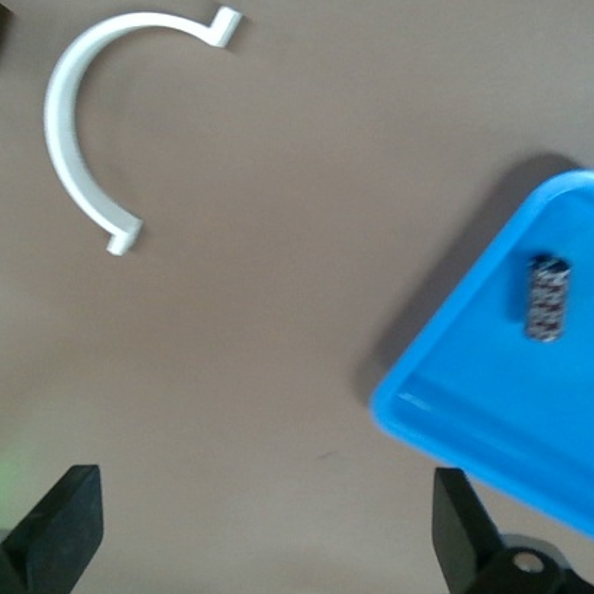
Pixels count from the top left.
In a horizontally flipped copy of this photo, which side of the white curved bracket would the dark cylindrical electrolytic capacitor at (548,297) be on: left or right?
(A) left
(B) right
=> A
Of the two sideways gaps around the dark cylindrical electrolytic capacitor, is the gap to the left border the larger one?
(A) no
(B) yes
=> B
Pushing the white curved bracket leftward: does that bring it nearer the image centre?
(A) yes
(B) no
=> B
